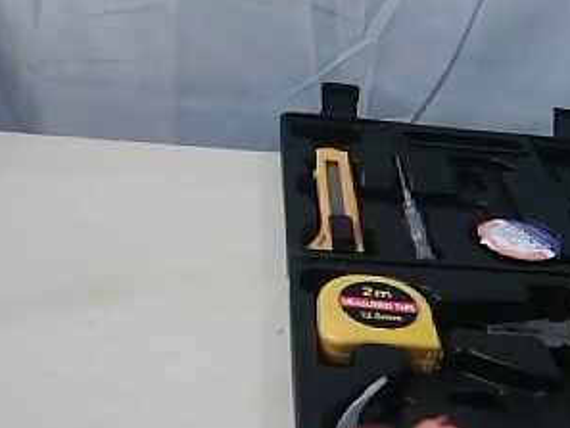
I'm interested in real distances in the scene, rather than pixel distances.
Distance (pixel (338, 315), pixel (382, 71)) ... 14.4 inches
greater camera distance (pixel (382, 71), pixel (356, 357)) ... Pixel (382, 71)
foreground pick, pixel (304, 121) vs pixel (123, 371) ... Pixel (123, 371)
